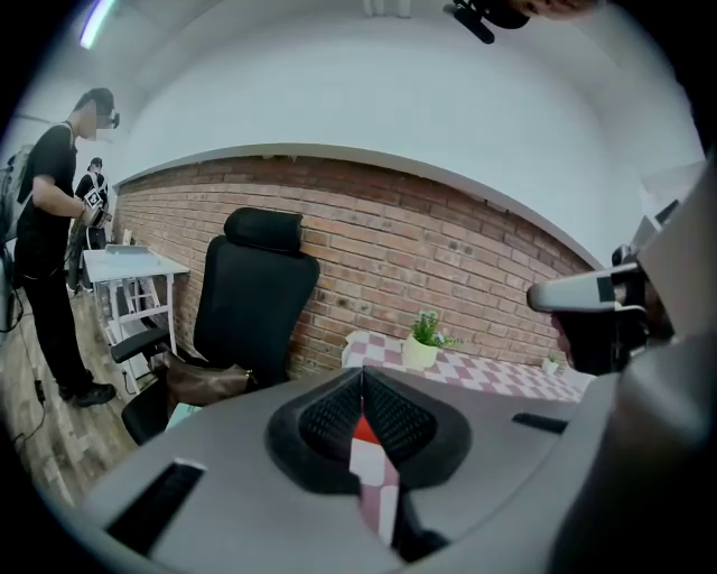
depth at point (292, 313) (centimetres): 58.6
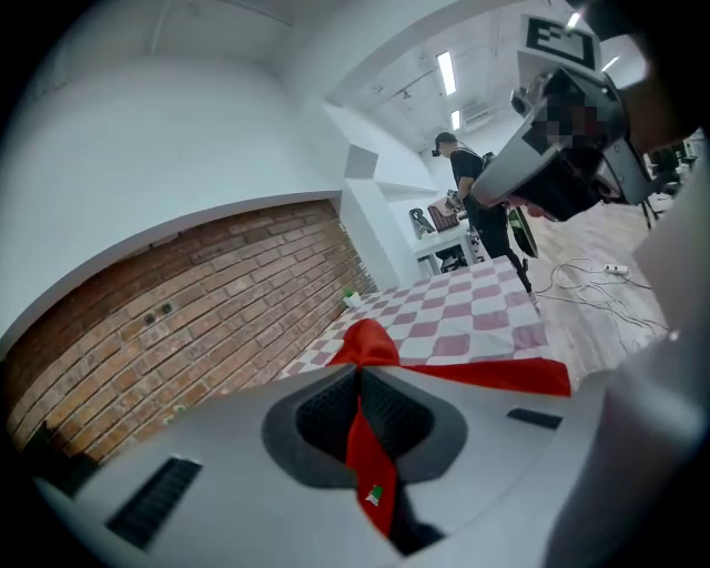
depth at point (417, 212) (centimetres): 231.6
